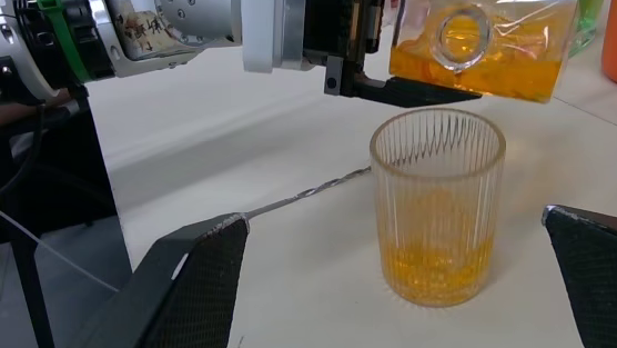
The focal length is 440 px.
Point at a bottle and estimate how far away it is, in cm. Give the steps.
Position in the image: (496, 39)
Edges: (396, 23), (567, 48)
Apparent size = √((567 - 396)² + (48 - 23)²) = 173 px
True size ≈ 8.8 cm
Distance from the camera = focal length × true size / apparent size = 440 × 8.8 / 173 = 22.4 cm
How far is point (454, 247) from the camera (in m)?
0.221
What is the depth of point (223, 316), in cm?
8.5
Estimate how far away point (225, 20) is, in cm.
25.5
